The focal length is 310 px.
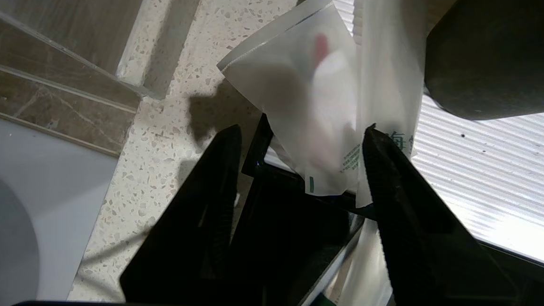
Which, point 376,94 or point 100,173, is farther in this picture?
point 100,173

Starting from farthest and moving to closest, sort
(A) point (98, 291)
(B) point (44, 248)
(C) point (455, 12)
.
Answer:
(B) point (44, 248) → (A) point (98, 291) → (C) point (455, 12)

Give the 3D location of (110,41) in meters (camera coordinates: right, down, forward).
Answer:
(-0.094, -0.065, 0.178)

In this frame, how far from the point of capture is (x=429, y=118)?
0.527 feet

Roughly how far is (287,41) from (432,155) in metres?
0.096

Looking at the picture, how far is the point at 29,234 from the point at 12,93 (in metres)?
0.235

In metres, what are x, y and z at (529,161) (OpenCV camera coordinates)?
(0.137, 0.005, 0.158)

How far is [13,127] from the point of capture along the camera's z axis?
0.475 meters

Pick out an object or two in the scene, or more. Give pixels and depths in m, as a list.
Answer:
- sachets (314,100): 0.152 m

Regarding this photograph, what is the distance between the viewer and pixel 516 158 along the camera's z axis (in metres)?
0.159

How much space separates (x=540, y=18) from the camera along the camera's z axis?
0.088m

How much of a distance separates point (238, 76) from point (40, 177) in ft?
1.520

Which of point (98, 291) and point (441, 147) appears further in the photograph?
point (98, 291)

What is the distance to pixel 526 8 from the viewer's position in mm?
91

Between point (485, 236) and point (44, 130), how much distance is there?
58.8cm

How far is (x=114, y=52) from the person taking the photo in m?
0.183

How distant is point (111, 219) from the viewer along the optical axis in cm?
23.0

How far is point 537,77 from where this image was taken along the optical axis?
10.1 cm
